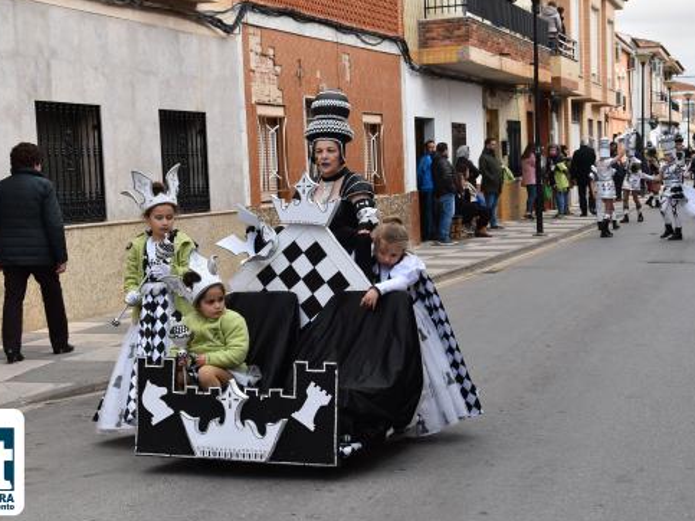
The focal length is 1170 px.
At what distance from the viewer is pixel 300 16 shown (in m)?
18.2

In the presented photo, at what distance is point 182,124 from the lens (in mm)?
15375

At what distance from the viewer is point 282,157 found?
1794 centimetres

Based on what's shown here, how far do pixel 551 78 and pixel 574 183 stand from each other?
2.99 meters

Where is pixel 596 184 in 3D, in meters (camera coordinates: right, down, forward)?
(4.78, -1.45, 22.70)

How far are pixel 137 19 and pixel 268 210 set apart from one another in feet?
12.3

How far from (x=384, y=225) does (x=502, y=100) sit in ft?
80.6

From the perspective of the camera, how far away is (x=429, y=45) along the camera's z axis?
23.5m

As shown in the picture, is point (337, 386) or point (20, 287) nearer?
point (337, 386)

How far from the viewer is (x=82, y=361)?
9.50 metres

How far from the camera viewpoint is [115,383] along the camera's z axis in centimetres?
654

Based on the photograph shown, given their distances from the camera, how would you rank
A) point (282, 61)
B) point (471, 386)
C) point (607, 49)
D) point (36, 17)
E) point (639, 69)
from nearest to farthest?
point (471, 386)
point (36, 17)
point (282, 61)
point (607, 49)
point (639, 69)

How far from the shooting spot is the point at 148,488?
5.60 metres

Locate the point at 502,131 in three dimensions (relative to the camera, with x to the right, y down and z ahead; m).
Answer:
(4.00, -3.31, 30.32)

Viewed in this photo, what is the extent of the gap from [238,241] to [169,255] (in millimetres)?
655

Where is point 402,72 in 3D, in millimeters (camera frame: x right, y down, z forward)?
(1055, -3625, 22706)

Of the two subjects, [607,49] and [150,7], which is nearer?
[150,7]

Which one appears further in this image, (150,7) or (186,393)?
(150,7)

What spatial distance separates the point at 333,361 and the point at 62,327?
4654 millimetres

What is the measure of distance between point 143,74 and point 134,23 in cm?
60

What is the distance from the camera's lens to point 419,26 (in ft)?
77.5

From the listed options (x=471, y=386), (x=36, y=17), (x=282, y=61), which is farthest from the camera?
(x=282, y=61)

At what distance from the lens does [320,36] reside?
19.0 meters
